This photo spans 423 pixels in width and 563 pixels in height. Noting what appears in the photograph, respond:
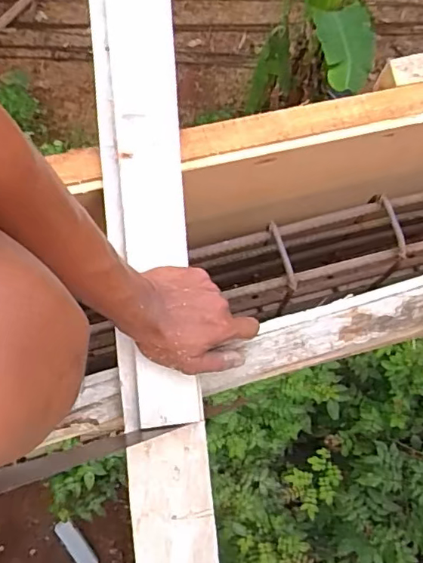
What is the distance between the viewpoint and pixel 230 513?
1467 millimetres

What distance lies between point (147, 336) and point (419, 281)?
1.065 feet

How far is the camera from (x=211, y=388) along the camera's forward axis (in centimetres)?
58.6

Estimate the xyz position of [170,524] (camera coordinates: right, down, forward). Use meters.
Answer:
(-0.044, 0.259, 0.544)

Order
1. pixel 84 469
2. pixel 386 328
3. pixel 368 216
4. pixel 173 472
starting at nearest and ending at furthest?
pixel 173 472 < pixel 386 328 < pixel 368 216 < pixel 84 469

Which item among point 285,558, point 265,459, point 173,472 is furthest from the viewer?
point 265,459

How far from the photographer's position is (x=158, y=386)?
21.51 inches

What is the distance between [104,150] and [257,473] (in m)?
1.321

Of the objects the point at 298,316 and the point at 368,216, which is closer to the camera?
the point at 298,316

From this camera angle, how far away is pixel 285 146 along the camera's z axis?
0.610 meters

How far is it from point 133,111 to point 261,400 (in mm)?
1137

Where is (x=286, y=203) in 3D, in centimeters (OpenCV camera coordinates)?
(10.5, -10.8, 75.3)

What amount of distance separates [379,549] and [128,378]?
1340 millimetres

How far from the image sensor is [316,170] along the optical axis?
675 millimetres

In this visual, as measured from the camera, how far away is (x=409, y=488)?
1.496 m

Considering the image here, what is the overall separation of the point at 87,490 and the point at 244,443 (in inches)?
32.66

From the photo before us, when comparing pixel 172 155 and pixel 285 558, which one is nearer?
pixel 172 155

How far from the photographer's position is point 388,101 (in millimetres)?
633

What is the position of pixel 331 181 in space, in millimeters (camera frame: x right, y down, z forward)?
(159, -132, 720)

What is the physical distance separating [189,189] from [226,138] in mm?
73

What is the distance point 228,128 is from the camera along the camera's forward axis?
61.0cm

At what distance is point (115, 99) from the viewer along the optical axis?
572 millimetres

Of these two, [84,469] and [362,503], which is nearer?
[362,503]
